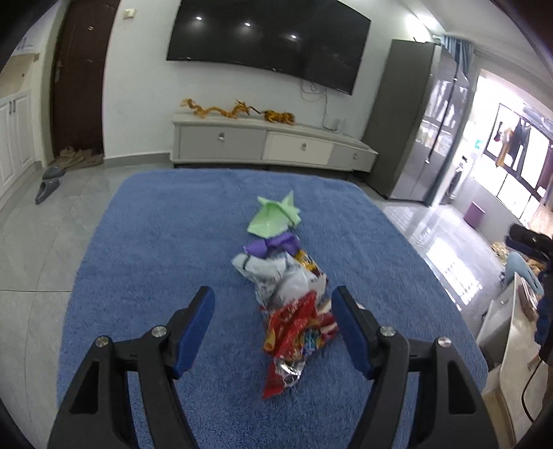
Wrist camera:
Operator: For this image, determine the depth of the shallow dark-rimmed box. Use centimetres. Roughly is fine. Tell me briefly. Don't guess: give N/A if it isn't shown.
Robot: N/A
Operator: Where in the image do you see the blue rug-covered table, and how far from the camera (in centimetres)? Don't guess: give N/A if it isn't shown.
Robot: (156, 242), 26 centimetres
Operator: Give the pixel coordinates of a green folded paper. Don't guess: give N/A if it isn't shown.
Robot: (273, 218)
Operator: Depth of the point at (201, 67) from the viewer? Use centimetres. Roughly is fine. Tell me briefly.
Robot: Somewhere near 109 centimetres.
Operator: Find a white crumpled bag and give the pixel. Don't guess: give N/A if it isn't shown.
Robot: (277, 276)
